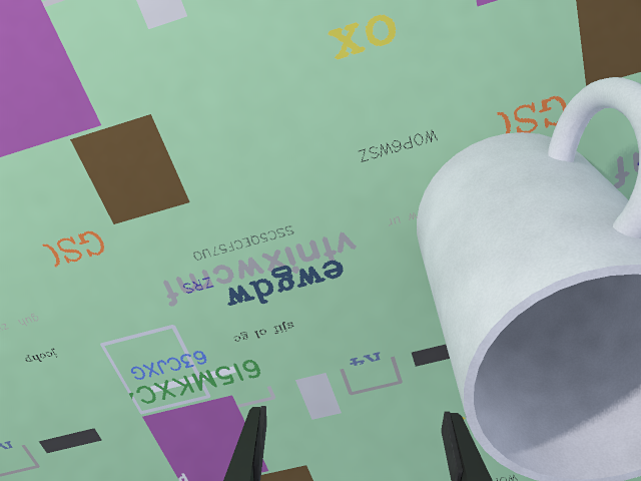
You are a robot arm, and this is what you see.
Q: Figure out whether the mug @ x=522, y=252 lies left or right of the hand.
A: Right
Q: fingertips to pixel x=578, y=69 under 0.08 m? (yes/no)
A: No
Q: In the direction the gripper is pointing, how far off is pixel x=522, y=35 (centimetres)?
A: 14.4 cm
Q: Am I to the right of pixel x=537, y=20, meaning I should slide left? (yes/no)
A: No
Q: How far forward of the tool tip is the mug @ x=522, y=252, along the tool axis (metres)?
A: 0.051 m
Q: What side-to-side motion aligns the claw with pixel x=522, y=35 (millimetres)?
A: Right 69 mm
